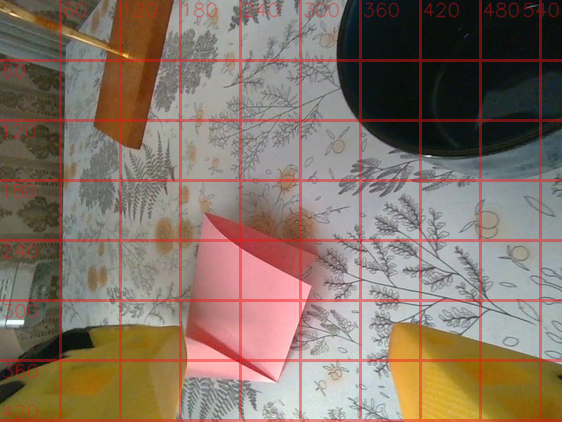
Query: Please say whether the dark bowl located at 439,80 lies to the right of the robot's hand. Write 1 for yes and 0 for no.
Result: 1
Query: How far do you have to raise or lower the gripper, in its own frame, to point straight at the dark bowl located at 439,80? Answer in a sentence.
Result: Offset is 5.8 cm up.
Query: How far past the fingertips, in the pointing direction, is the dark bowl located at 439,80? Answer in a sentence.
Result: It's 11.6 cm.
